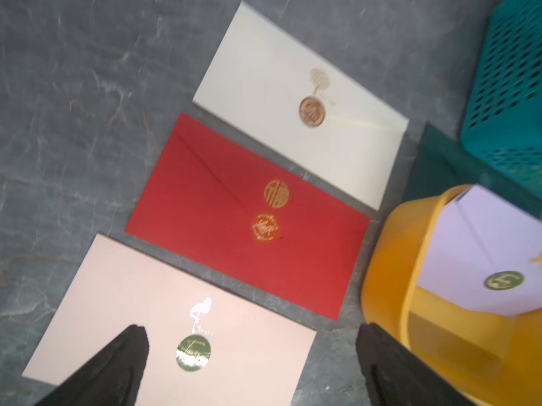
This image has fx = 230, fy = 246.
The move from the round seal at (311,109) to the green seal at (193,350) in camera left/right, up/down and forward/back is 114 mm left, 215 mm down and 36 mm back.
With respect to the white envelope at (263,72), the fingertips show up on the left side of the frame.
The way the green seal at (193,350) must go, vertically in the frame, to land at the white envelope is up.
